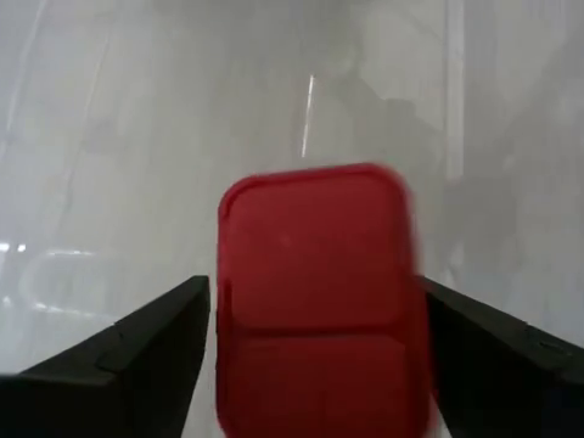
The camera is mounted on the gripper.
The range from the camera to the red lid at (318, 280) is 0.083 m.
